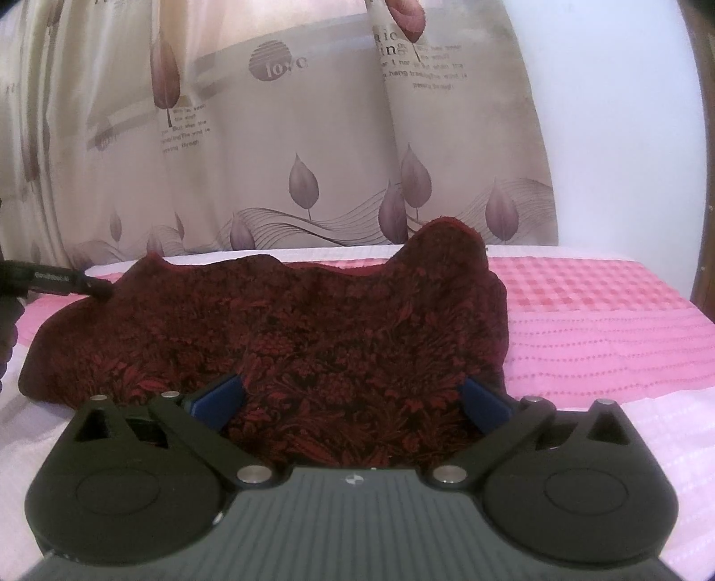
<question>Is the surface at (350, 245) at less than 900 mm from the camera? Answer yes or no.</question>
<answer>Yes</answer>
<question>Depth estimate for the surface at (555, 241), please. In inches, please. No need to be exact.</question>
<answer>Roughly 19 in from the viewpoint.</answer>
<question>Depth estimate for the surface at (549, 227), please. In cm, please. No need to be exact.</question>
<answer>Roughly 47 cm from the viewpoint.</answer>
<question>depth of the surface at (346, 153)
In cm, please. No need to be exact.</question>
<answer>The camera is 49 cm from the surface at (346, 153).</answer>
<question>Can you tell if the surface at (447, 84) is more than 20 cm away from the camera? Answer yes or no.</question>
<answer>Yes</answer>
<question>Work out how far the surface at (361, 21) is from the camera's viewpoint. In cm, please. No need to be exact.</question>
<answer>Around 38 cm.</answer>
